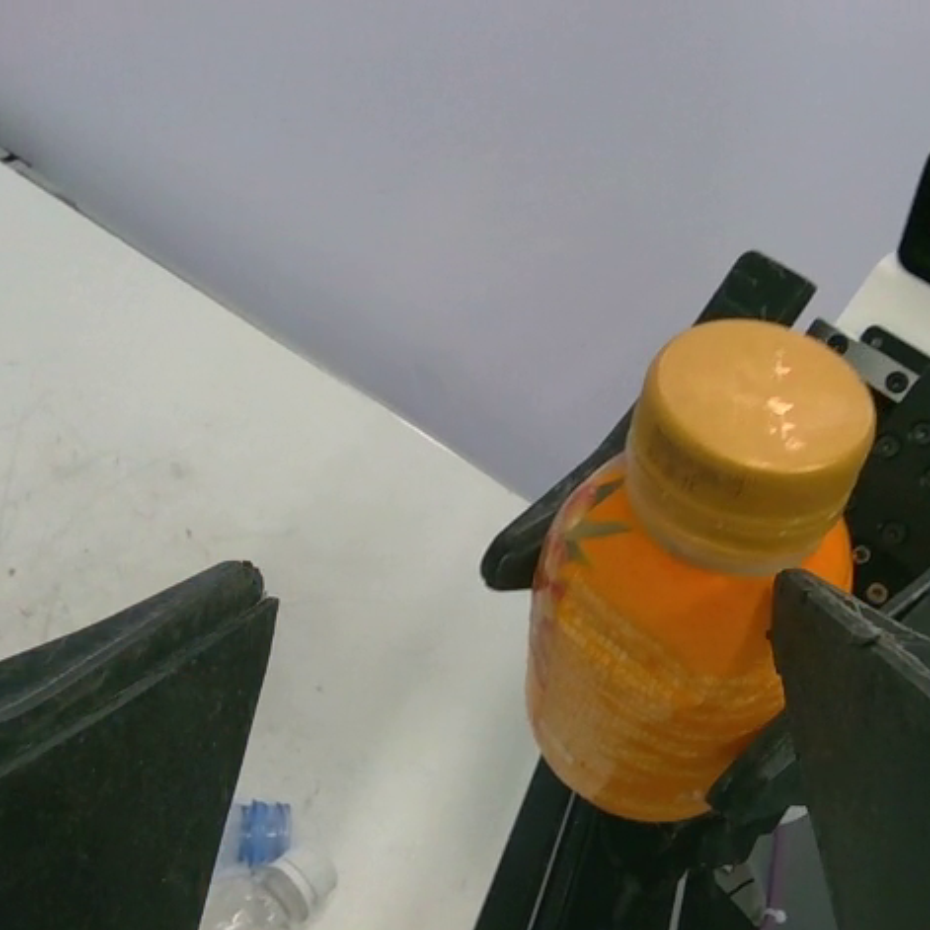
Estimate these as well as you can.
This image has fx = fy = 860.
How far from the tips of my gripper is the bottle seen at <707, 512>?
The bottle seen at <707, 512> lies roughly 3.5 cm from the fingertips.

